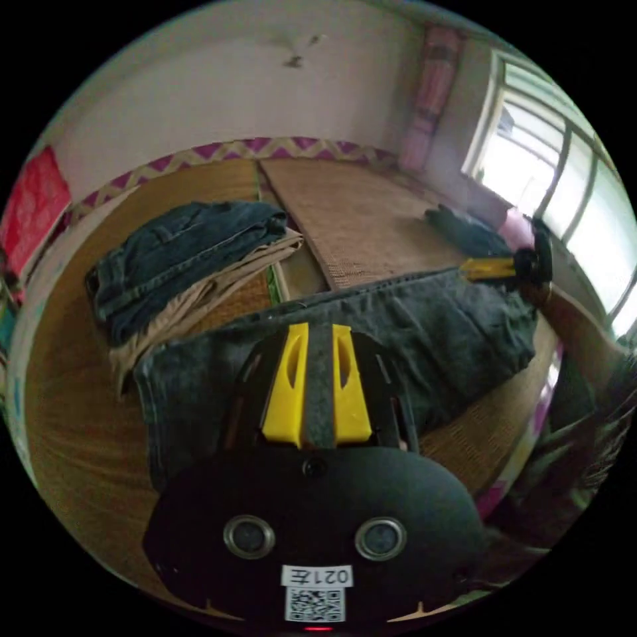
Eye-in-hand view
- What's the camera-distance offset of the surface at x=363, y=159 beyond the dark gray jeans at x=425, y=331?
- approx. 105.7 cm
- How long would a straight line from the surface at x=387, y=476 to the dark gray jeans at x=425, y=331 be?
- approx. 32.2 cm
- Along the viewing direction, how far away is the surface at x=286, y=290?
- approx. 33.3 cm
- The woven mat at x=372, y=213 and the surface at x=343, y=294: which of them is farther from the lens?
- the woven mat at x=372, y=213
